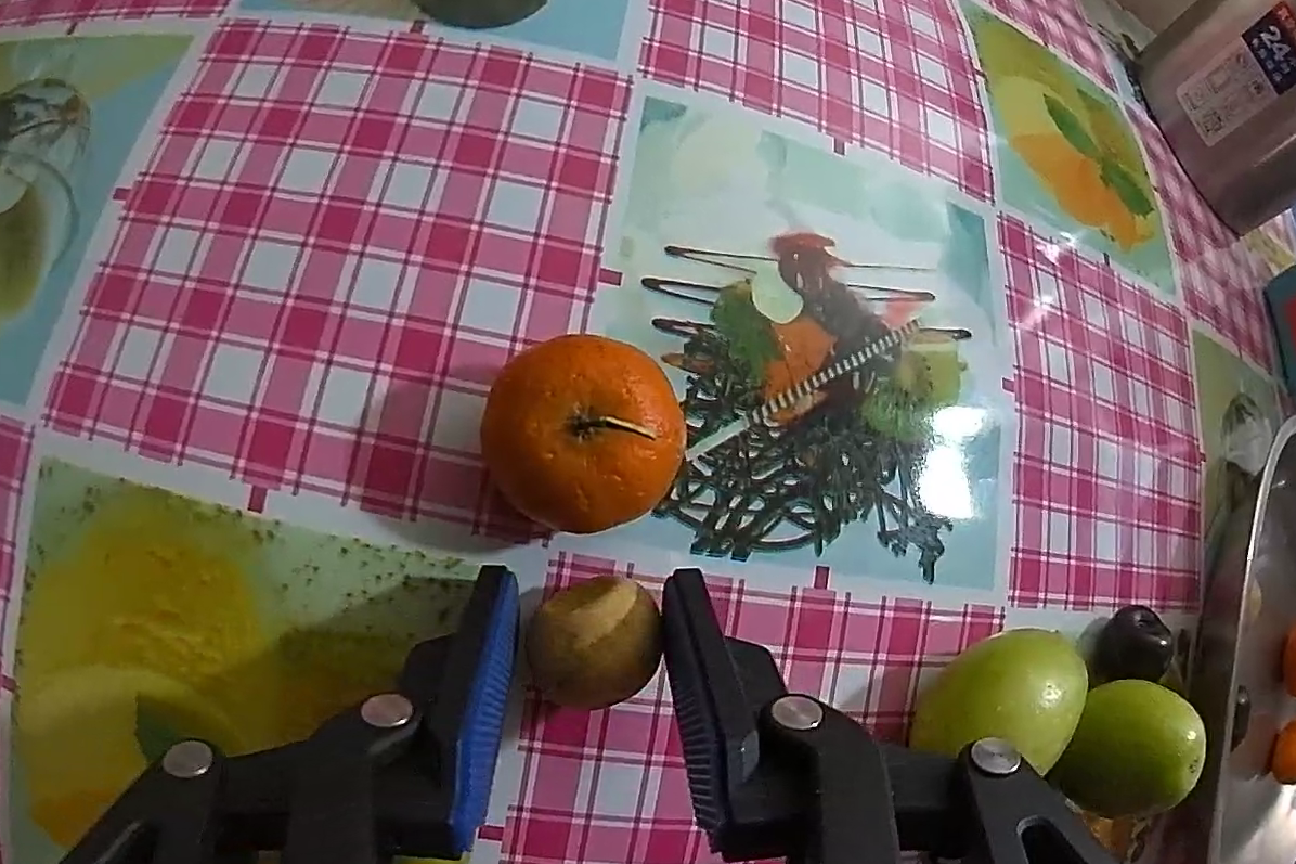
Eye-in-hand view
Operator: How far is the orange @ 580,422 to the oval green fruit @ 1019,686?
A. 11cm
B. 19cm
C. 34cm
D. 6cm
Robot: A.
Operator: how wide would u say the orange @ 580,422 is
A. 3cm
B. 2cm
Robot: A.
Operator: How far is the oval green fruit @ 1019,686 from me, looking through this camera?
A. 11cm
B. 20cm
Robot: A.
